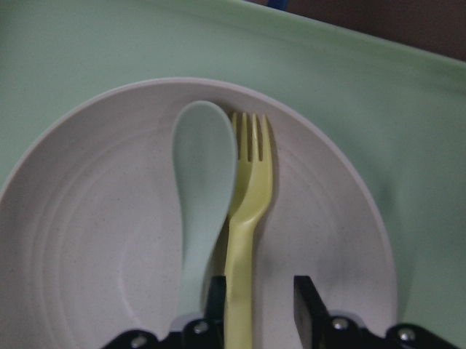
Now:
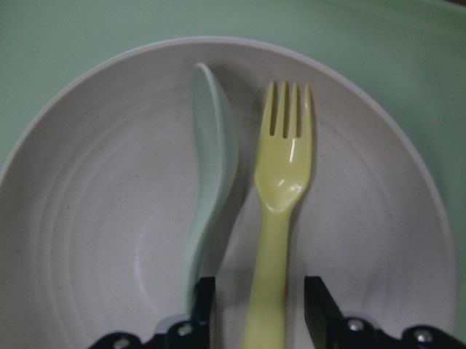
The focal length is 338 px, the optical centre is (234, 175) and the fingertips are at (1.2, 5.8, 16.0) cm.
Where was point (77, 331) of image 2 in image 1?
[68, 343]
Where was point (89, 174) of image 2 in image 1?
[76, 198]
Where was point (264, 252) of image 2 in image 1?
[233, 264]
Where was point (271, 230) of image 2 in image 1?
[238, 244]
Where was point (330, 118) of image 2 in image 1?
[287, 145]
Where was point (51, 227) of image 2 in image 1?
[42, 248]
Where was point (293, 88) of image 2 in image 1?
[252, 118]
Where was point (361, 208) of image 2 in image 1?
[317, 222]
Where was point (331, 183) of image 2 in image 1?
[291, 200]
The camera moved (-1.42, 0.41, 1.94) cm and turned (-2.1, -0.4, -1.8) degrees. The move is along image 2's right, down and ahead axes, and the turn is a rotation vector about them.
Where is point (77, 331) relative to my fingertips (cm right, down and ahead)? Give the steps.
Same point in image 1: (68, 343)
Lens distortion: small
Without the rotation = (68, 343) rotated by (2.1, 0.4, 1.8) degrees = (69, 322)
Parallax in y = 322 - 331 = -9 px, too small to triangulate
Depth by eye ≈ 16.5 cm
Right of the camera = (x - centre x) · depth / focal length = (77 - 234) · 16.5 / 338 = -7.7 cm
Down from the camera = (y - centre y) · depth / focal length = (331 - 175) · 16.5 / 338 = 7.6 cm
Offset = (right, down, depth) - fingertips = (-7.7, 7.6, 16.5) - (1.2, 5.8, 16.0) = (-8.9, 1.8, 0.5) cm
Would closing now pinch that exact spot? no
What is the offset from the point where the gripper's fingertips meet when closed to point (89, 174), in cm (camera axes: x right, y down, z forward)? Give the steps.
Same point in image 1: (76, 198)
Lens distortion: small, but the parallax is too slight for a reliable depth
Depth by eye ≈ 16.5 cm
Right of the camera = (x - centre x) · depth / focal length = (89 - 234) · 16.5 / 338 = -7.1 cm
Down from the camera = (y - centre y) · depth / focal length = (174 - 175) · 16.5 / 338 = 0.0 cm
Offset = (right, down, depth) - fingertips = (-7.1, 0.0, 16.5) - (1.2, 5.8, 16.0) = (-8.3, -5.8, 0.5) cm
Would closing now pinch that exact spot? no
